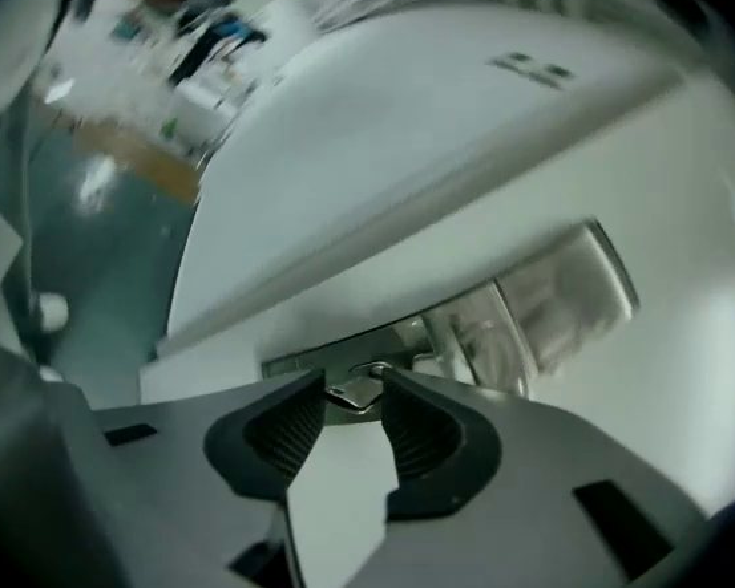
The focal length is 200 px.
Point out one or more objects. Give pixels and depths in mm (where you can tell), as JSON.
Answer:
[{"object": "lock plate", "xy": [302, 363], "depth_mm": 168}, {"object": "lever handle", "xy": [548, 295]}]

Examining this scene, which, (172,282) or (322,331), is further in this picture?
(172,282)

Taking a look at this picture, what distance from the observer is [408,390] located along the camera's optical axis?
0.09 meters

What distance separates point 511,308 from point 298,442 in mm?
139

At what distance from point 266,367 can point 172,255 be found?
979mm

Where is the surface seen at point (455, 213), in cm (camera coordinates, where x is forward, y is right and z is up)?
(13.9, 6.7, 6.0)

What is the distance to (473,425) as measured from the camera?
5.6 cm

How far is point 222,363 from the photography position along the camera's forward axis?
218mm

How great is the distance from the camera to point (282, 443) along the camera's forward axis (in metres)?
0.07

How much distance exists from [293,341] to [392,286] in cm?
10.5

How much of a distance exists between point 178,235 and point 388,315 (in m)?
1.17

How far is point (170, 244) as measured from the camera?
691 millimetres

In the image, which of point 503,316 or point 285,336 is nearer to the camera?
point 503,316

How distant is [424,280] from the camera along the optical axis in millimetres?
141

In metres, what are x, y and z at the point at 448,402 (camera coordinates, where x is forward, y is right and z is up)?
(0.071, 0.031, -0.042)

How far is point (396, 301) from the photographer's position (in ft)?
0.48

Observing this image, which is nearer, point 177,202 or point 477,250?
point 477,250

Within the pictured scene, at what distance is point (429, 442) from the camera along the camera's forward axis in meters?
0.07
